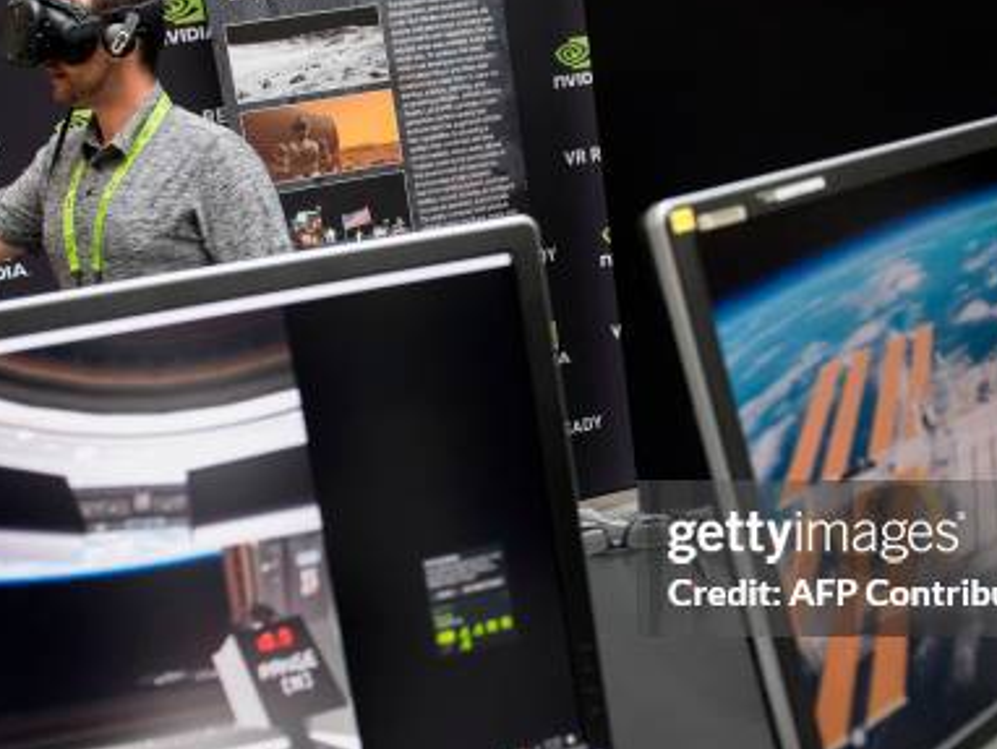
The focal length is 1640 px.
The camera is separated from pixel (946, 87) by 1.64 meters.
The vr headset seen at (74, 22) and pixel (946, 87) are 1.27 meters apart.
As for the green lanyard and pixel (491, 656), the farther away is the green lanyard.
The depth of the vr headset seen at (74, 22) is 2.32 meters.
